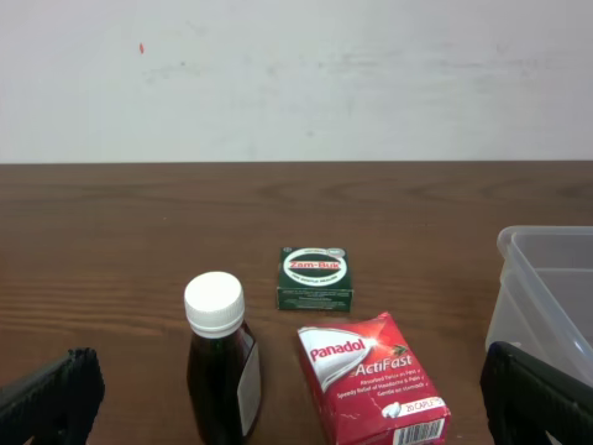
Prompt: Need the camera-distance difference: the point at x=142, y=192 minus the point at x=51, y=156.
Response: roughly -8.2 centimeters

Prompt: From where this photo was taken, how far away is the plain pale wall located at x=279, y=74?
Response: roughly 55.2 centimeters

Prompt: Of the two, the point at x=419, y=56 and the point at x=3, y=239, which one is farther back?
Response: the point at x=419, y=56

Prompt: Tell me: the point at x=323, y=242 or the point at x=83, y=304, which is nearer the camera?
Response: the point at x=83, y=304

